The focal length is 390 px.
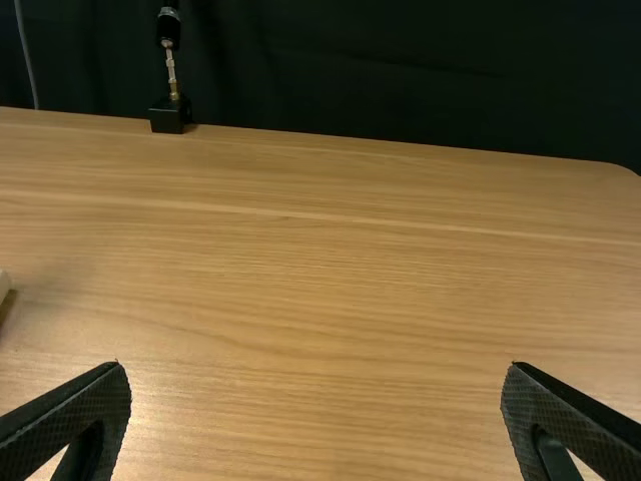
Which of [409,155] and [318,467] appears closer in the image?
[318,467]

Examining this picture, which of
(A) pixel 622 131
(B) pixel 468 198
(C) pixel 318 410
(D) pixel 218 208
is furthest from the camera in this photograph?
(A) pixel 622 131

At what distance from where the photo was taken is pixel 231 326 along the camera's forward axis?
0.289 metres

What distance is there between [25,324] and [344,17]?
1.914 feet

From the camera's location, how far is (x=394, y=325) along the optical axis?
30.2cm

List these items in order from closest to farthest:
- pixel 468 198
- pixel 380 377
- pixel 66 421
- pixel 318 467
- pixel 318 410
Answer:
pixel 66 421, pixel 318 467, pixel 318 410, pixel 380 377, pixel 468 198

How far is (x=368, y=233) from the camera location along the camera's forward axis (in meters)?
0.397

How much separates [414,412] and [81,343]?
0.749ft

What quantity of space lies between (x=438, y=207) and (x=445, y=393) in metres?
0.246

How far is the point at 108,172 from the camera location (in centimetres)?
46.0

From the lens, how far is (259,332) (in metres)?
0.286

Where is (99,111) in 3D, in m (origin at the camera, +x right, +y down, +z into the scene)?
(-0.407, -0.248, 0.730)

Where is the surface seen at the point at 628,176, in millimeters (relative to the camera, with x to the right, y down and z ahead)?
(463, -96, 566)

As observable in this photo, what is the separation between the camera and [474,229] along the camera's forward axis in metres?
0.419

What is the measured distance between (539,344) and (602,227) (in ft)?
0.775

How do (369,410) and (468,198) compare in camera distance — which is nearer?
(369,410)

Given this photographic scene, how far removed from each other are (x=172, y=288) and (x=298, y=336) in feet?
0.370

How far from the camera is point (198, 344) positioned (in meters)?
0.274

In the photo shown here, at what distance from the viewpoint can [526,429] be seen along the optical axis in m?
0.084

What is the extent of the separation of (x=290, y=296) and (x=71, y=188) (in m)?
0.289

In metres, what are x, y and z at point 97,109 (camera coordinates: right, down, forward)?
(-0.410, -0.251, 0.729)

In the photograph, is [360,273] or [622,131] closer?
[360,273]

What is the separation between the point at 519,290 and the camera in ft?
1.135
